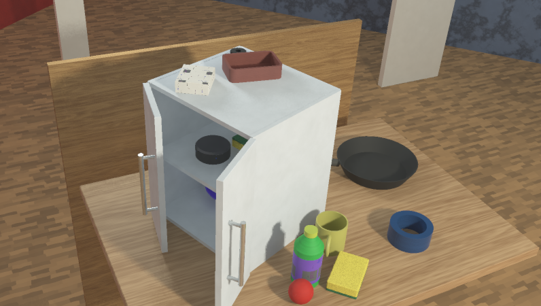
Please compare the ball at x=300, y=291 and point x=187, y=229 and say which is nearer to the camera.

The ball at x=300, y=291.

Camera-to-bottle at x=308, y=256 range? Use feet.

4.4 feet.

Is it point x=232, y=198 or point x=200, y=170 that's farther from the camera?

Point x=200, y=170.

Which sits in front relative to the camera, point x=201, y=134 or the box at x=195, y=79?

The box at x=195, y=79.

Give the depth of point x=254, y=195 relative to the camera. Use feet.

4.2 feet.

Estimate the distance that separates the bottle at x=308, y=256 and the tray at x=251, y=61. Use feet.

1.6 feet.

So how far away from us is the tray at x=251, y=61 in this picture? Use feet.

4.8 feet.

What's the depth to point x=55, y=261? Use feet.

8.6 feet.

